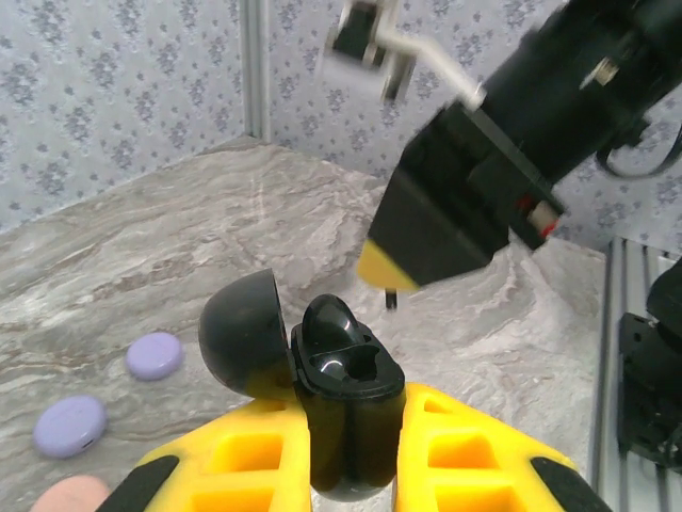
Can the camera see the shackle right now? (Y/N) N
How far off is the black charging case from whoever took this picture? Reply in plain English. About 73 mm from the camera.
